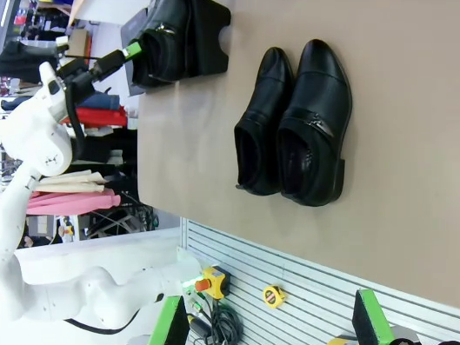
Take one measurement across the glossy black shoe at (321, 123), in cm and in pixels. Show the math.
Physical size ≈ 9.8 cm
Edge pixels: (282, 119), (346, 126)
Apparent size = √((346 − 282)² + (126 − 119)²) = 64 px
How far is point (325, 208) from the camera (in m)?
0.527
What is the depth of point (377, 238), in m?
0.463
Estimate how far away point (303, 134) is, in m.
0.435
